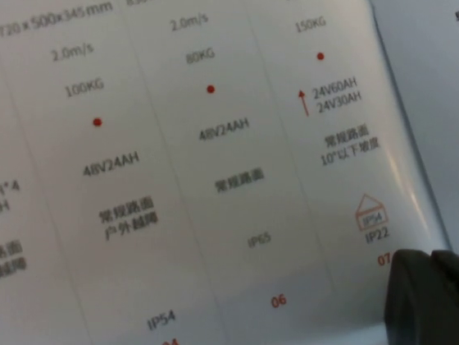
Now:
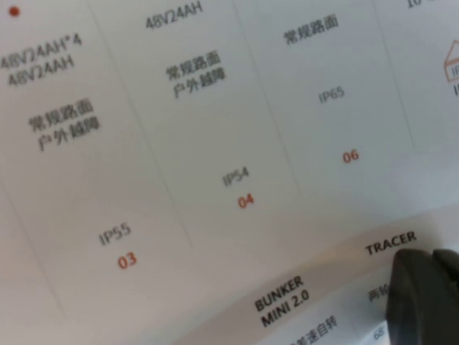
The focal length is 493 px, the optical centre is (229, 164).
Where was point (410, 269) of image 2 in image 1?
on the gripper
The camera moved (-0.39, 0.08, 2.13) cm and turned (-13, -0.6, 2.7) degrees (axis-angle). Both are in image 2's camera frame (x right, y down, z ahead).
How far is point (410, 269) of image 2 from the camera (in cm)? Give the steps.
Match in image 1: it moves with the camera, so can't triangulate
Depth by eye ≈ 10.4 cm
